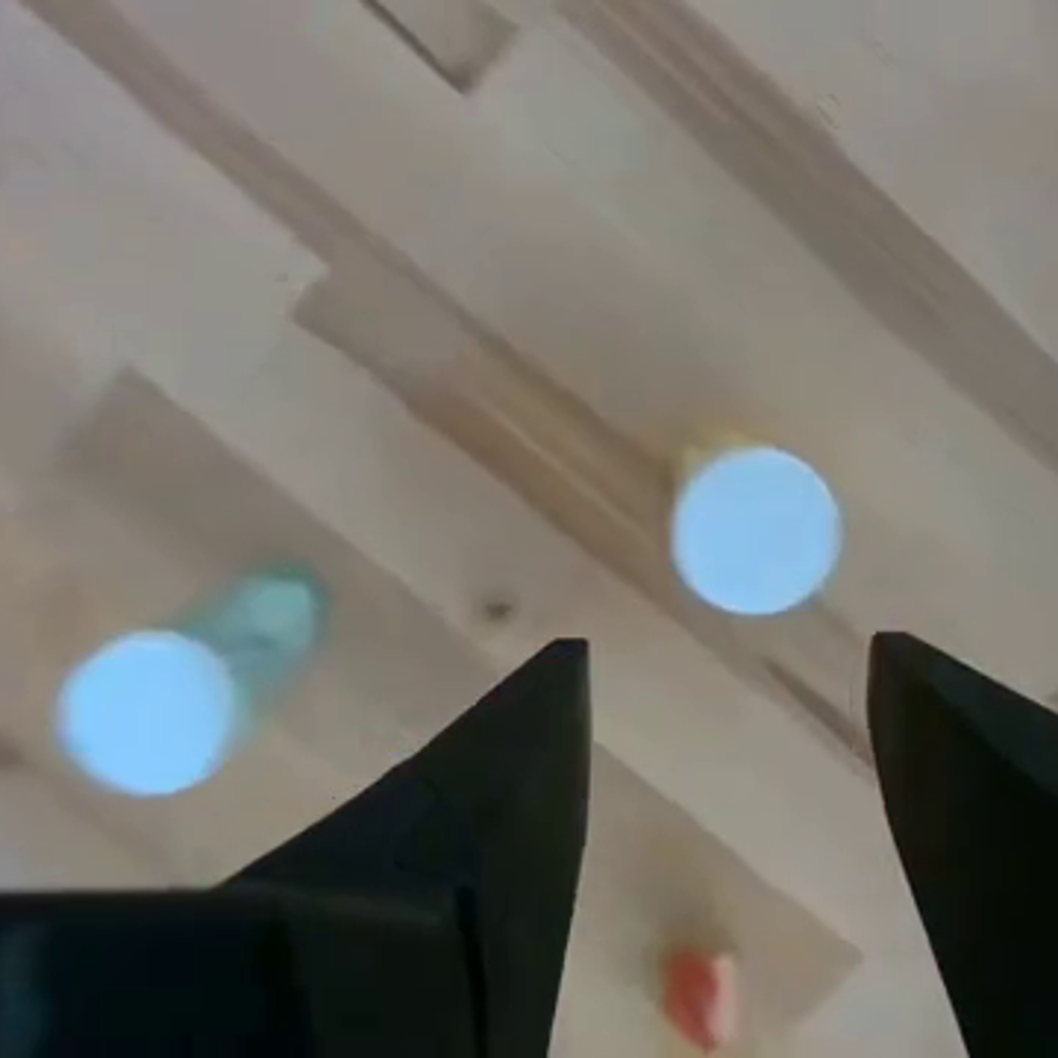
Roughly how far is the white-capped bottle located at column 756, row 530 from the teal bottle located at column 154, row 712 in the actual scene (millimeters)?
102 mm.

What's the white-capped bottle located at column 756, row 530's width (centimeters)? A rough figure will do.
3 cm.

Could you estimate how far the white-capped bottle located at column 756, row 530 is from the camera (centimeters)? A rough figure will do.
15 cm.

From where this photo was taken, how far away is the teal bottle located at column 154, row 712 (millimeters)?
156 mm.

